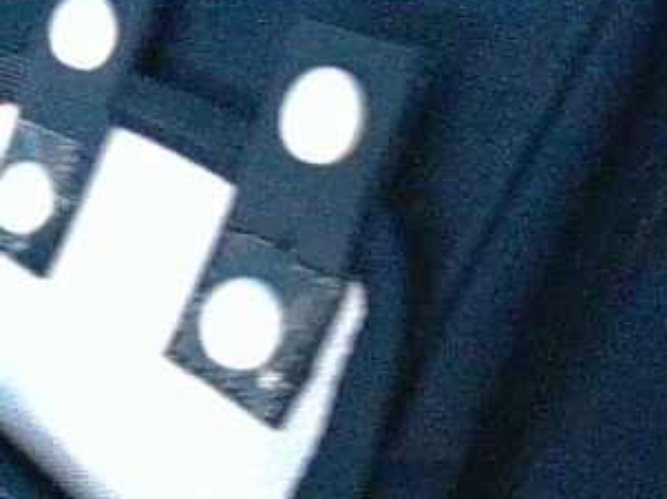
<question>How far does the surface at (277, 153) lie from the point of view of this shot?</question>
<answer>13.4 cm.</answer>
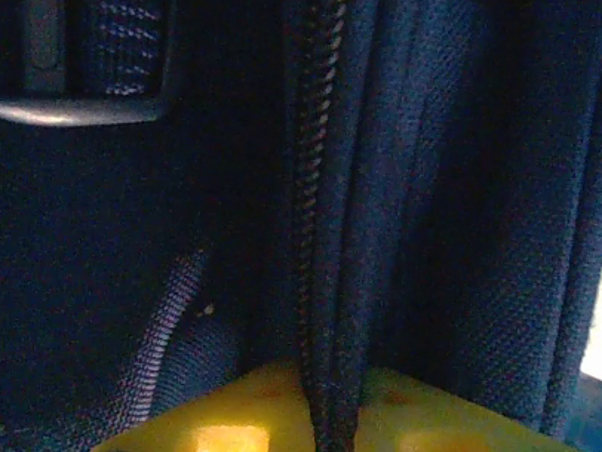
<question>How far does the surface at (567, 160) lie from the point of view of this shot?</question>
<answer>8.3 cm.</answer>
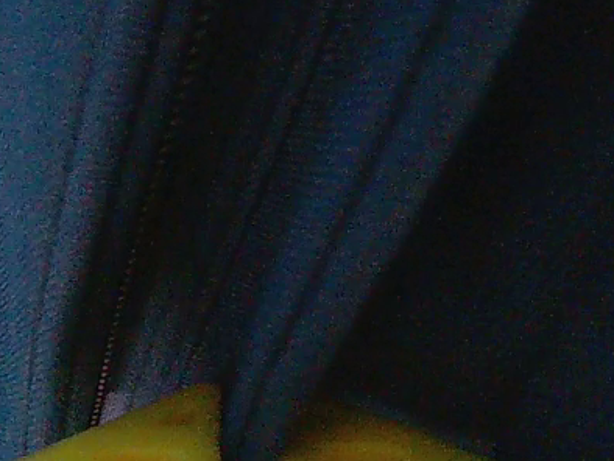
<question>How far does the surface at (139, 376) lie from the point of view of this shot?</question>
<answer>10.2 cm.</answer>
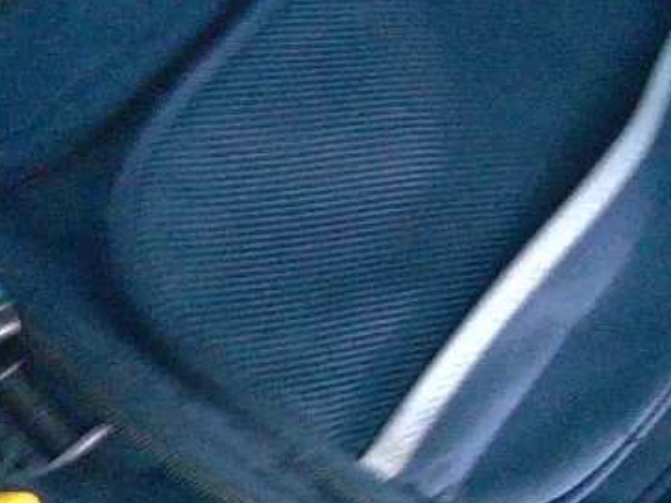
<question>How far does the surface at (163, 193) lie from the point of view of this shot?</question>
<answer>18.1 cm.</answer>
